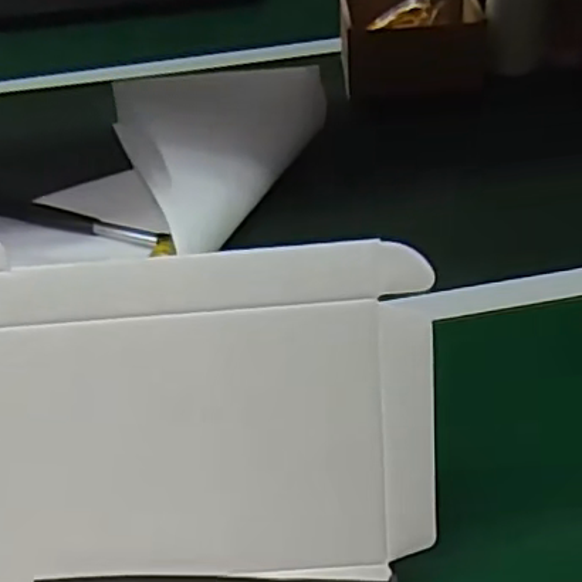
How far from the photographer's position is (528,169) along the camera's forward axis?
0.89 meters

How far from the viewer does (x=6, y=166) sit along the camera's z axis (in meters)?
1.01

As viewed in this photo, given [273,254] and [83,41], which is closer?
[273,254]

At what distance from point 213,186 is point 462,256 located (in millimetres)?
357

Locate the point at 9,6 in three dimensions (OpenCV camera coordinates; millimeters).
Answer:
(-404, -407, 1191)

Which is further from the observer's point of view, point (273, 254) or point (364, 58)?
point (364, 58)

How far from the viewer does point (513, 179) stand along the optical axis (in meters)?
0.90

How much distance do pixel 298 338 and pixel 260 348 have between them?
0.076ft

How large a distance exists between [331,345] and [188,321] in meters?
0.08

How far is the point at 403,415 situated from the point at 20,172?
73.9cm

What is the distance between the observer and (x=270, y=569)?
0.47 m

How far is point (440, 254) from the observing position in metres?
0.93

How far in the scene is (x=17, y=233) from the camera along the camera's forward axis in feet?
2.46

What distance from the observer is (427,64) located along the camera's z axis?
93.0 centimetres

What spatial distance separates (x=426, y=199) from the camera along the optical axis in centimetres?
94.3

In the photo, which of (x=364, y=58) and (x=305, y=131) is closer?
(x=305, y=131)

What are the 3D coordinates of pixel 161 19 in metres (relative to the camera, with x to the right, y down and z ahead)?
(-0.192, -0.402, 1.225)

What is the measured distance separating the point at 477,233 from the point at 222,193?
35.4 cm

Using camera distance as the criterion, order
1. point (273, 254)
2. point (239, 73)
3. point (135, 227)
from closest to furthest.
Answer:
point (273, 254)
point (135, 227)
point (239, 73)

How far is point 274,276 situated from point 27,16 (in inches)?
37.42

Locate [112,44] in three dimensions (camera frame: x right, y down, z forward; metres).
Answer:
(-0.263, -0.364, 1.222)

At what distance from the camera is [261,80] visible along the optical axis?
2.715 ft

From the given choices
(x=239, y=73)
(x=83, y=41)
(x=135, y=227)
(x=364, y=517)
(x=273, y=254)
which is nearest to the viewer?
(x=273, y=254)
